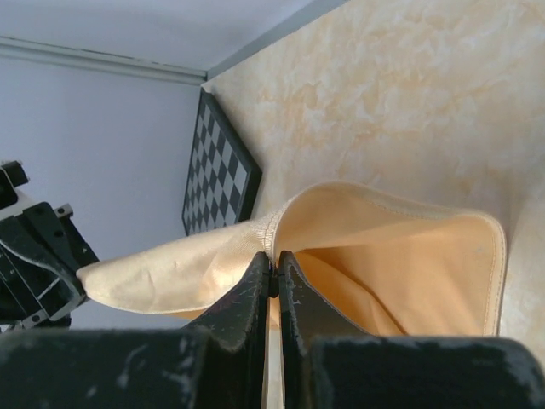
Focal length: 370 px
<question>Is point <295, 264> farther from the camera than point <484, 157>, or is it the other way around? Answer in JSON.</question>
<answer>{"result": "point <484, 157>"}</answer>
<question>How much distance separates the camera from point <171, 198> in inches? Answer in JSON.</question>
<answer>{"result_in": 34.0}</answer>
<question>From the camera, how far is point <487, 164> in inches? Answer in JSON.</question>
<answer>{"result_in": 8.3}</answer>
